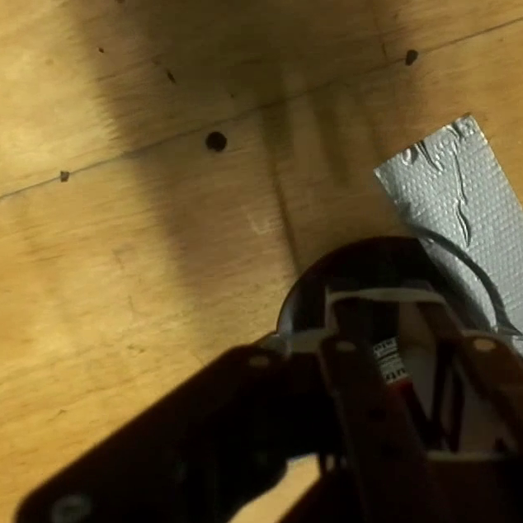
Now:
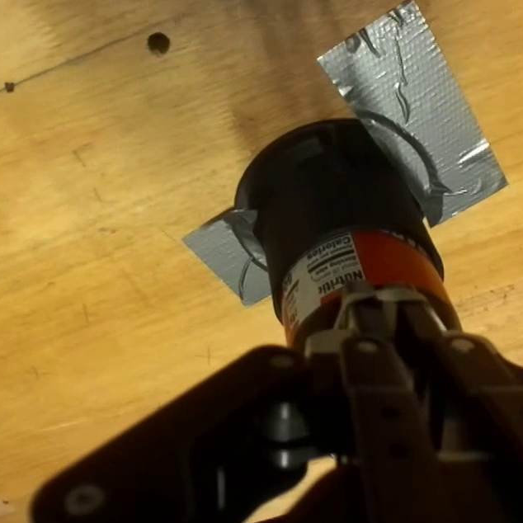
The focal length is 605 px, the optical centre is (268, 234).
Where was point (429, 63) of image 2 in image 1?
[490, 181]
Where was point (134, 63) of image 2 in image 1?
[189, 161]
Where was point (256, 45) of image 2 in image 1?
[311, 150]
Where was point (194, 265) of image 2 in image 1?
hidden
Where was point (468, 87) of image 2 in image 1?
out of view
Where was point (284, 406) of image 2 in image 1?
on the gripper
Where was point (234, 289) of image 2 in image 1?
hidden
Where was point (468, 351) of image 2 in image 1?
on the gripper
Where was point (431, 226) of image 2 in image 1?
hidden
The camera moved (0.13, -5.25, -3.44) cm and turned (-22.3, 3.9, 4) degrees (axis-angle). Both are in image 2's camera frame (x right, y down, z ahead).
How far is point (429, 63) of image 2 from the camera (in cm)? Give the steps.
In image 1: (490, 181)
Lens distortion: small
Corrected for the turn = (490, 181) rotated by (22.3, -3.9, -4) degrees = (455, -90)
Disparity in y = -90 - 63 = -153 px
Pixels from centre = -90 - 234 = -324 px
Depth = (focal length * move down - pixels from centre * move ahead) / disparity = (605 * (-5.25) - (-324) * (-3.44)) / (-153) = (-3176.25 - 1114.56) / (-153) = -4290.81 / (-153) = 28.0 cm
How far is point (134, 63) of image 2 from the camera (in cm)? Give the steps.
In image 1: (189, 161)
Lens distortion: small
Corrected for the turn = (189, 161) rotated by (22.3, -3.9, -4) degrees = (118, -98)
Disparity in y = -98 - 63 = -161 px
Pixels from centre = -98 - 234 = -332 px
Depth = (focal length * move down - pixels from centre * move ahead) / disparity = (605 * (-5.25) - (-332) * (-3.44)) / (-161) = (-3176.25 - 1142.08) / (-161) = -4318.33 / (-161) = 26.8 cm
